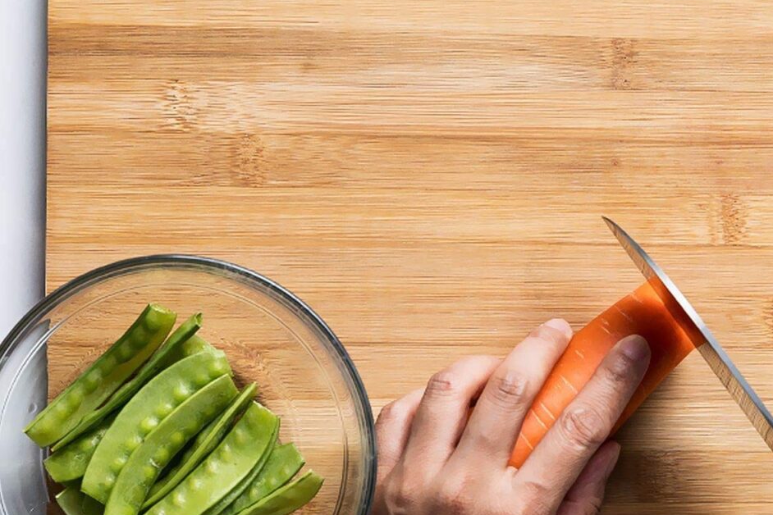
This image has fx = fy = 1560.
Query: The orange carrot at pixel (592, 353) — how wide is it in reality?
Options: 8.2 cm | 3.9 cm | 17.1 cm | 1.9 cm
Result: 3.9 cm
Query: Could you estimate how far the green snow pea pod at pixel (161, 454) is from the camera?
Options: 18.8 cm | 34.0 cm | 61.8 cm
Result: 61.8 cm
Query: How far would I have to move to get from the orange carrot at pixel (592, 353) to the bamboo cutting board at pixel (516, 170) in a straight line?
Options: 13.4 cm | 8.7 cm
Result: 8.7 cm
